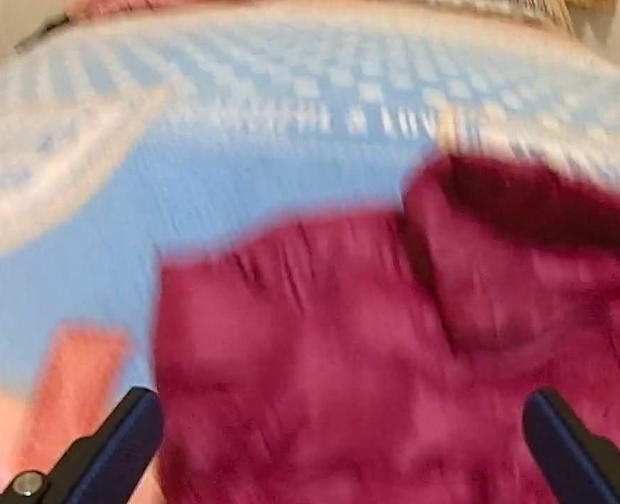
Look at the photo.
what is distance of the spot at pixel [234, 81] to the camera
Measure in metres.
Roughly 0.491 meters.
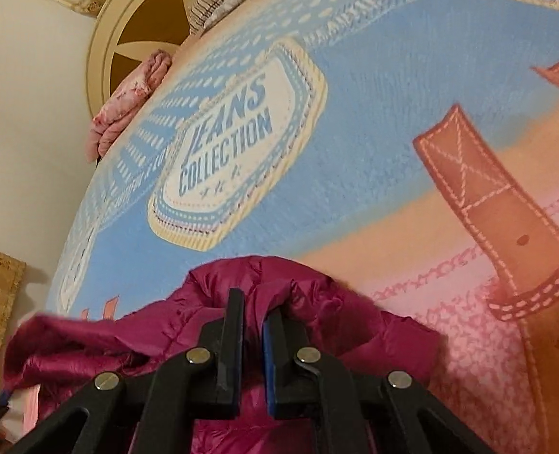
what is distance of the spot at pixel [396, 260] to the camera
Measure in metres.
Roughly 0.168 meters.
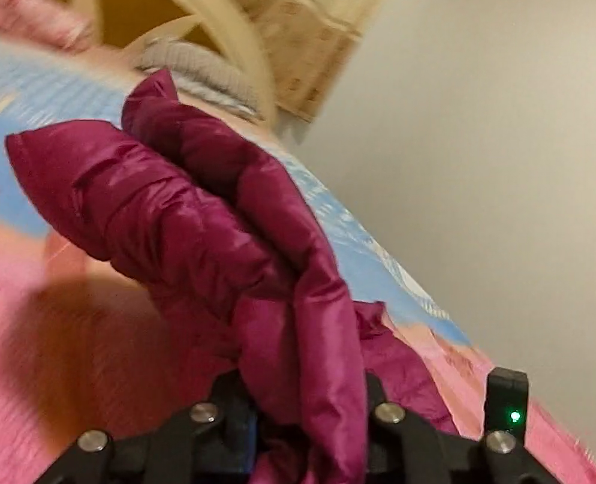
what is distance of the spot at pixel [242, 281] to the camera
Measure in metres.
Roughly 0.097 meters.
